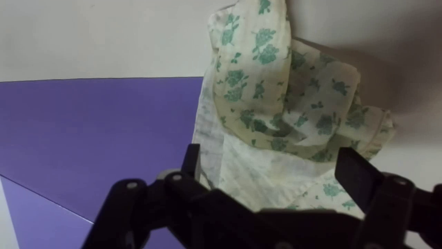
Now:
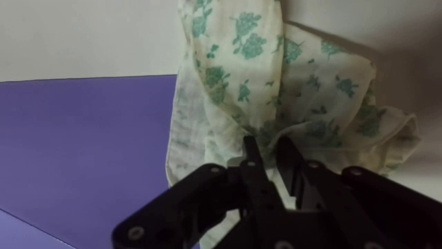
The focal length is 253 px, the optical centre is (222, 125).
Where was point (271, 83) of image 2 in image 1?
[281, 83]
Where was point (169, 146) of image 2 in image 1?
[194, 135]
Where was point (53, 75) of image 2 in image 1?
[95, 76]
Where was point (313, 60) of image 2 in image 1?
[313, 67]
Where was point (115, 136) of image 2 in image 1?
[146, 128]
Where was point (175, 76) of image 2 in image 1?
[202, 78]
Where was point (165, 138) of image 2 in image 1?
[190, 129]
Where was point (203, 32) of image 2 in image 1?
[230, 42]
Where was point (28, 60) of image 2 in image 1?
[74, 62]
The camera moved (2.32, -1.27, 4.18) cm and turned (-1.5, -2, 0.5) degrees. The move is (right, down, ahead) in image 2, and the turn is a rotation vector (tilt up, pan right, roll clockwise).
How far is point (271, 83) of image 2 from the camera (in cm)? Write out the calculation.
In image 1: (281, 83)
Lens distortion: small
Corrected for the turn = (281, 83) rotated by (1.5, 2, -0.5) degrees = (290, 75)
Disparity in x = 290 − 271 = 19 px
Pixels from centre = 290 − 222 = 68 px
Depth = (focal length × move right − pixels from centre × move ahead) / disparity = (253 × 2.32 − 68 × 4.18) / 19 = (586.96 − 284.24) / 19 = 302.72 / 19 = 15.9 cm
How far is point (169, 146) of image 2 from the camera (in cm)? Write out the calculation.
In image 1: (194, 135)
Lens distortion: small
Corrected for the turn = (194, 135) rotated by (1.5, 2, -0.5) degrees = (203, 129)
Disparity in x = 203 − 169 = 34 px
Pixels from centre = 203 − 222 = -19 px
Depth = (focal length × move right − pixels from centre × move ahead) / disparity = (253 × 2.32 − (-19) × 4.18) / 34 = (586.96 − (-79.42)) / 34 = 666.38 / 34 = 19.6 cm
